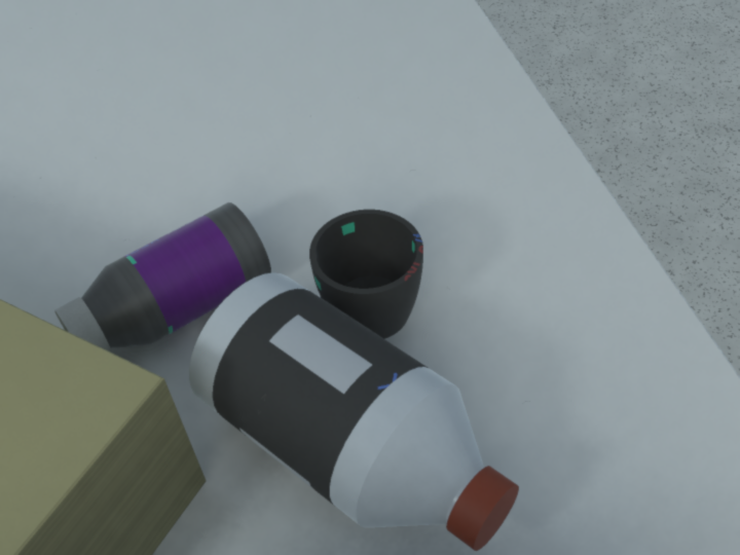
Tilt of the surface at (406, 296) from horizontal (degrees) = 85
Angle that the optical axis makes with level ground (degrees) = 49
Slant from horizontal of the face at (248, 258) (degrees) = 63
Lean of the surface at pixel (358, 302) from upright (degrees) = 3
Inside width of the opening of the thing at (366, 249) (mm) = 48
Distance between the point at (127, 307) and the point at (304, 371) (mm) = 111
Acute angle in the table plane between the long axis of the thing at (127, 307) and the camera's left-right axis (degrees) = 36
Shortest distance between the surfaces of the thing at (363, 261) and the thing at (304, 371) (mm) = 7
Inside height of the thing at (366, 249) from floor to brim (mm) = 41
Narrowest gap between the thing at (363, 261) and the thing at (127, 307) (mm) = 26
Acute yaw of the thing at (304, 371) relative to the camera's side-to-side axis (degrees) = 40
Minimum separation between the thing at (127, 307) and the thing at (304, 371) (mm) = 34
